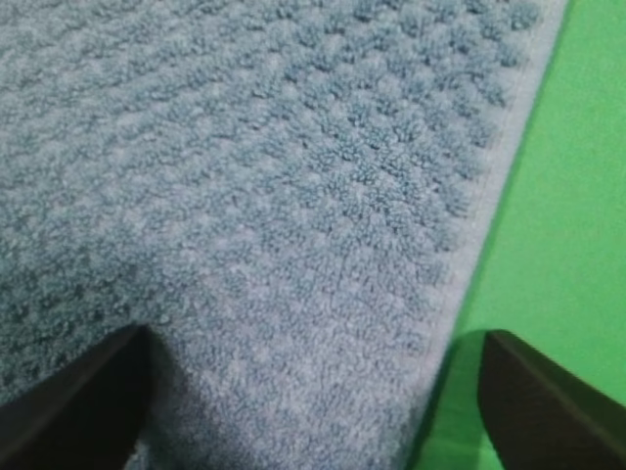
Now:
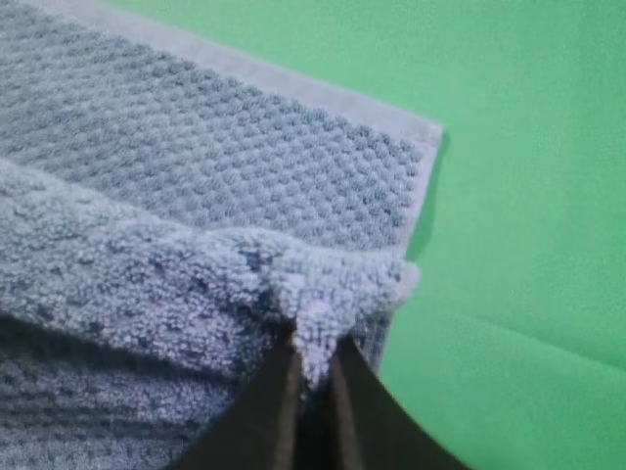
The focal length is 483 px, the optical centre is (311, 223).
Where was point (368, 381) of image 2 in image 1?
on the gripper
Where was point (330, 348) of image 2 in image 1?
moved
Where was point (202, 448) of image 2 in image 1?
on the gripper
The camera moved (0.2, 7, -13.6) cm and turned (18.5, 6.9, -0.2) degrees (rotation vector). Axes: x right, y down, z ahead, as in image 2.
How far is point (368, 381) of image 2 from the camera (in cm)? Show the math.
In image 1: it moves with the camera, so can't triangulate
Depth ≈ 9.2 cm
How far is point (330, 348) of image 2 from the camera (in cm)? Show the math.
In image 1: it moved, so can't triangulate
Depth ≈ 10.5 cm
